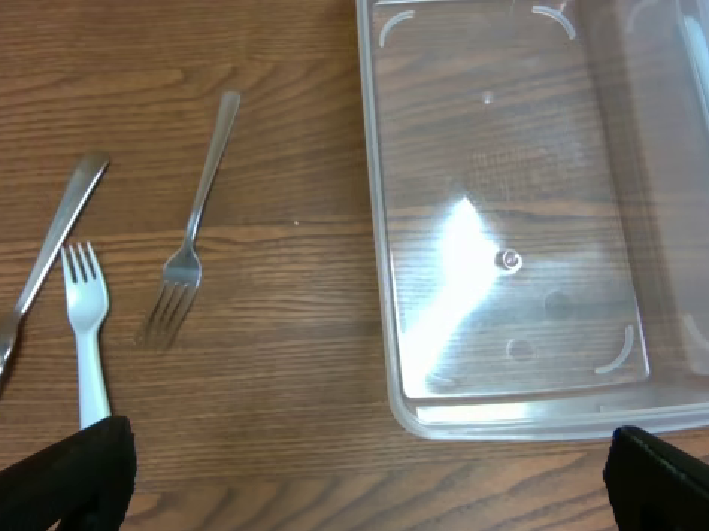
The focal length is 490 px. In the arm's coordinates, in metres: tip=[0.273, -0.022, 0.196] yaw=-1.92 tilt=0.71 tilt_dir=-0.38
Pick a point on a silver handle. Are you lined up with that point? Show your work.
Silver handle: at (94, 161)
Where the gripper would land, going straight down: (359, 408)
Offset right in the picture ≈ -0.181 m
Offset up in the picture ≈ 0.159 m
Picture right, in the arm's axes = (cos(yaw), sin(yaw)) = (cos(-1.92), sin(-1.92)) = (-0.342, -0.940)
Picture up, in the arm's axes = (-sin(yaw), cos(yaw)) = (0.940, -0.342)
Move = offset right × picture right + offset up × picture up = -0.181 × (-0.342, -0.940) + 0.159 × (0.940, -0.342) = (0.211, 0.116) m
Goal = tip + move = (0.273, -0.022) + (0.211, 0.116) = (0.484, 0.094) m
Distance to move = √(0.211² + 0.116²) = 0.241 m
Lined up (within 0.02 m)? 0.241 ≥ 0.02, so no
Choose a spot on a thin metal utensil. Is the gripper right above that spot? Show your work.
Thin metal utensil: at (184, 267)
Where the gripper would land, going straight down: (359, 408)
Offset right in the picture ≈ -0.113 m
Offset up in the picture ≈ 0.086 m
Picture right, in the arm's axes = (cos(yaw), sin(yaw)) = (cos(-1.92), sin(-1.92)) = (-0.342, -0.940)
Picture up, in the arm's axes = (-sin(yaw), cos(yaw)) = (0.940, -0.342)
Move = offset right × picture right + offset up × picture up = -0.113 × (-0.342, -0.940) + 0.086 × (0.940, -0.342) = (0.119, 0.077) m
Goal = tip + move = (0.273, -0.022) + (0.119, 0.077) = (0.392, 0.055) m
Distance to move = √(0.119² + 0.077²) = 0.142 m
Lined up (within 0.02 m)? 0.142 ≥ 0.02, so no
